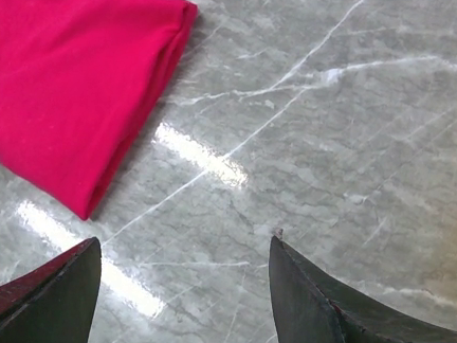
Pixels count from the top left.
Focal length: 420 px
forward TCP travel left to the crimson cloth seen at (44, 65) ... 10.2 inches.
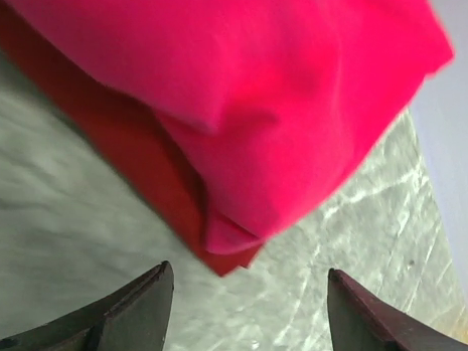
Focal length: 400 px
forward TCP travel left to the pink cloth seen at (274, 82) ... 2.2 inches.
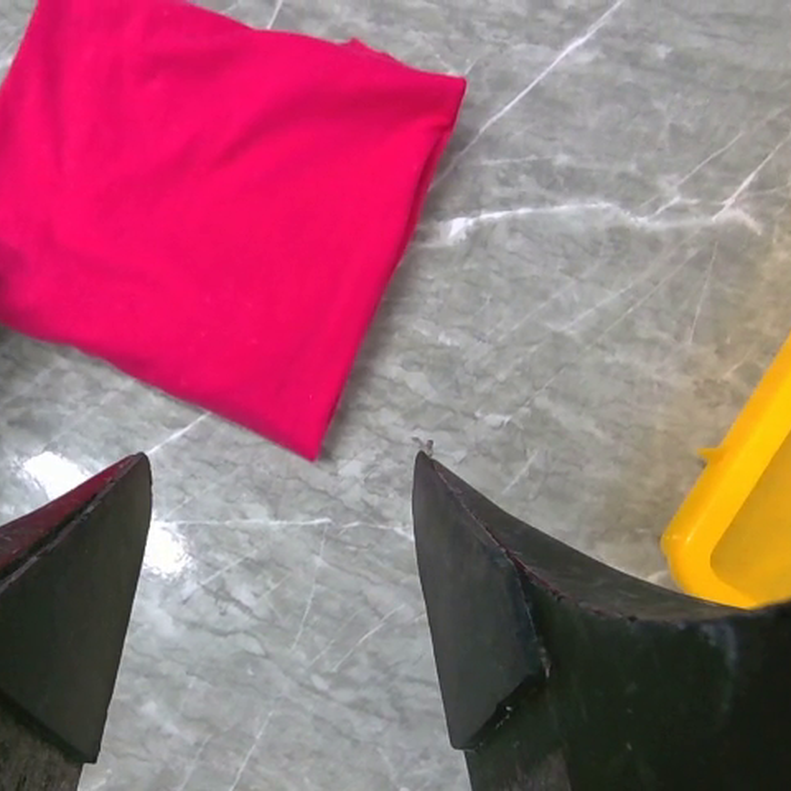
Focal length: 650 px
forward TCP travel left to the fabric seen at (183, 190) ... 9.0 inches.
